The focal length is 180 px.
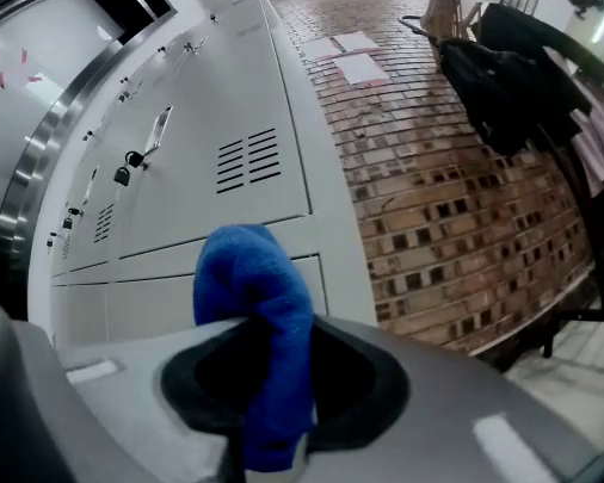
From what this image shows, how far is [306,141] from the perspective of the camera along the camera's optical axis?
0.491 ft

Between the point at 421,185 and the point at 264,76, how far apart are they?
1.925 feet

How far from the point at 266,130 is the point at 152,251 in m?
0.185

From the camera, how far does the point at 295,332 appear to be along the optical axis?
0.092 meters

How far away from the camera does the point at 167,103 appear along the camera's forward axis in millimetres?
240

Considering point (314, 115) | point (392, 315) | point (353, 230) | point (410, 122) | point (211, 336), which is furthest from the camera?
point (410, 122)

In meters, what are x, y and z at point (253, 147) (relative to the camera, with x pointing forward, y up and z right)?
(0.161, 0.094, -0.047)

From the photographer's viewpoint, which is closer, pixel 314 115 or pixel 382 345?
pixel 382 345

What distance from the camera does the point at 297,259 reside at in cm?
13.0

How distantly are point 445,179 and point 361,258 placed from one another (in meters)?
0.663

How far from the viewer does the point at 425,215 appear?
525 mm

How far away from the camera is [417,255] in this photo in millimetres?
509

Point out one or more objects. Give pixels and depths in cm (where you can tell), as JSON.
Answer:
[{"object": "brick wall", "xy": [466, 160]}, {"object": "cloth", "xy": [284, 333], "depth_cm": 9.1}, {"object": "door", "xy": [228, 172], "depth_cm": 16.1}]

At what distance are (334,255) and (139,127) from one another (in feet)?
1.512

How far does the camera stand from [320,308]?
120 millimetres

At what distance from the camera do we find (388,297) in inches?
19.88

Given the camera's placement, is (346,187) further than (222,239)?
Yes

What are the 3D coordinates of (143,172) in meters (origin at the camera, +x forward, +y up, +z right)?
(0.200, 0.100, -0.236)
